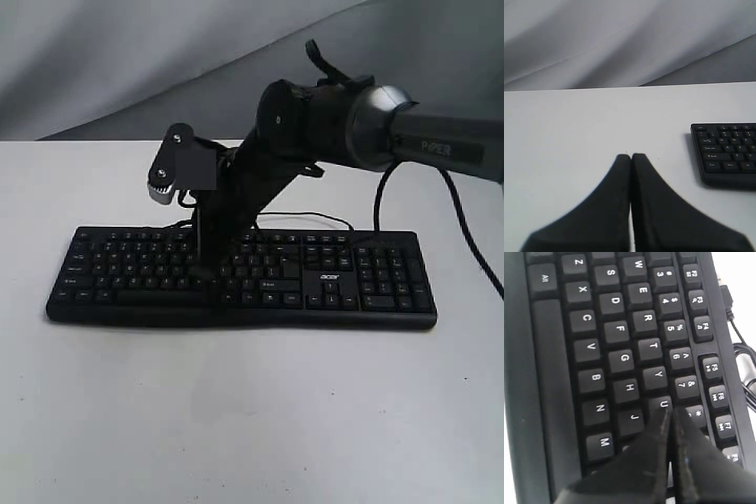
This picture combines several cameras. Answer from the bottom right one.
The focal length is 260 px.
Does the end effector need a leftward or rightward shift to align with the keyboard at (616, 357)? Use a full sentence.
With the gripper as reference, the keyboard at (616, 357) sits to the left.
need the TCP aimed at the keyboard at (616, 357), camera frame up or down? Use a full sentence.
In the gripper's camera frame, the direction toward the keyboard at (616, 357) is up.
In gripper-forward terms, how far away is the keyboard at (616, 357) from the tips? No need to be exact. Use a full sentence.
Projected onto the approach axis, the distance from the fingertips to the keyboard at (616, 357) comes to 51 millimetres.
